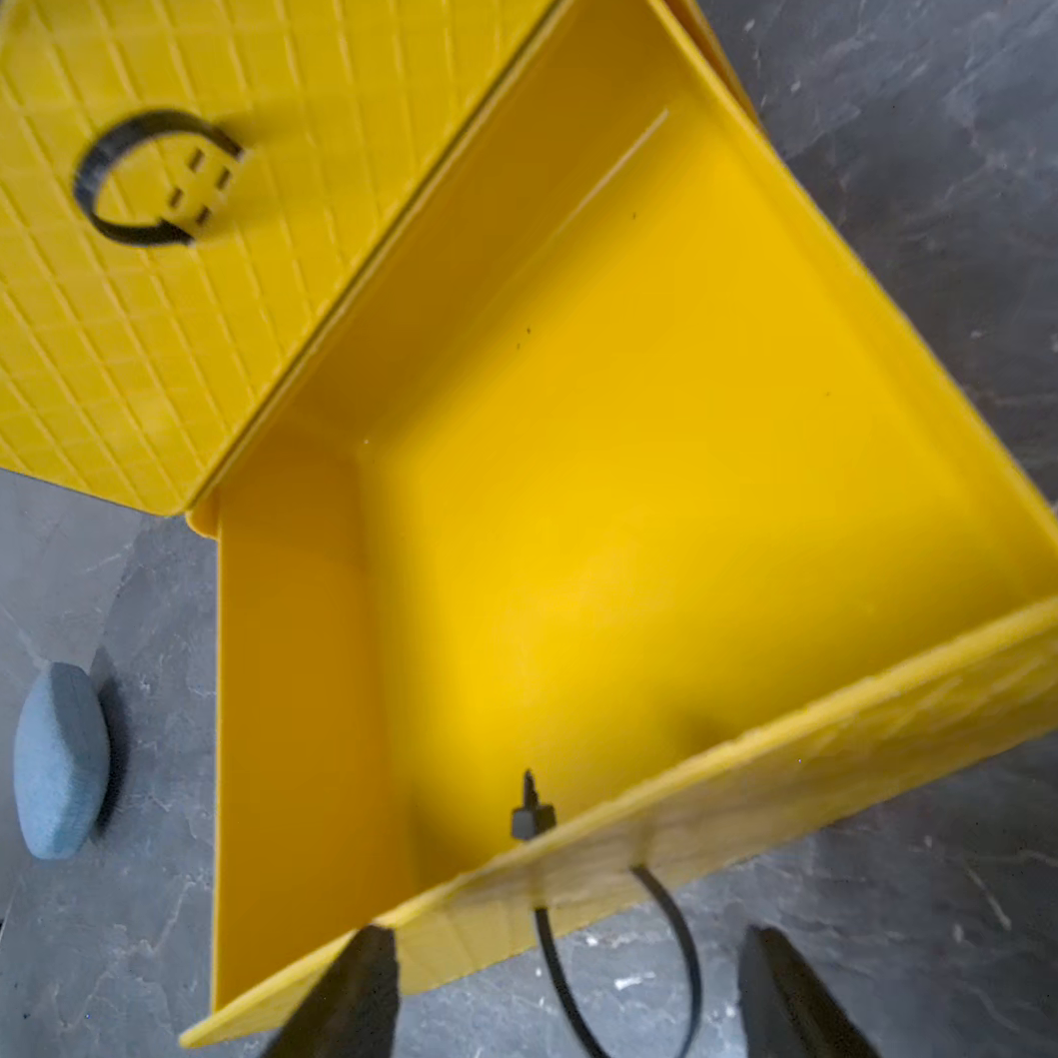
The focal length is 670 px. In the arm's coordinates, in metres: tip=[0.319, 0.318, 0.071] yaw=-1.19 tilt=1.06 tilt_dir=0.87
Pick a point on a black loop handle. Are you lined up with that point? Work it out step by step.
Black loop handle: at (141, 128)
Going straight down, the gripper lands at: (766, 938)
Error right in the picture ≈ -0.050 m
Error up in the picture ≈ 0.131 m
Picture right, in the arm's axes = (cos(yaw), sin(yaw)) = (cos(-1.19), sin(-1.19)) = (0.372, -0.928)
Picture up, in the arm's axes = (-sin(yaw), cos(yaw)) = (0.928, 0.372)
Move = error right × picture right + error up × picture up = -0.050 × (0.372, -0.928) + 0.131 × (0.928, 0.372) = (0.103, 0.095) m
Goal = tip + move = (0.319, 0.318) + (0.103, 0.095) = (0.422, 0.413) m
Length of the move = √(0.103² + 0.095²) = 0.140 m
Lined up (within 0.02 m)? 0.140 ≥ 0.02, so no
